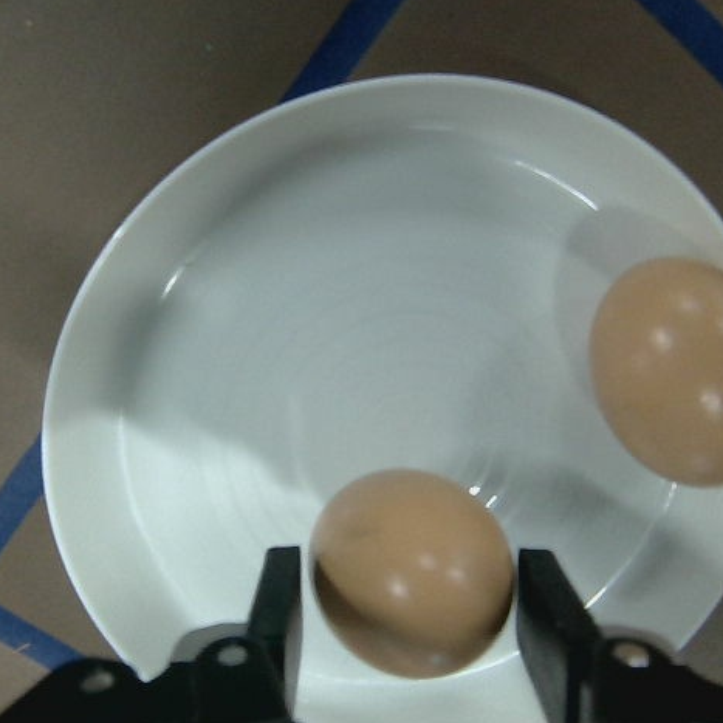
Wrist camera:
gripper aperture needed for the brown egg at (412, 558)?
[A] 4.0cm
[B] 2.6cm
[C] 6.2cm
Answer: [A] 4.0cm
What is the distance between the camera and the brown egg at (412, 558)?
[A] 7.4cm
[B] 14.0cm
[C] 3.9cm
Answer: [B] 14.0cm
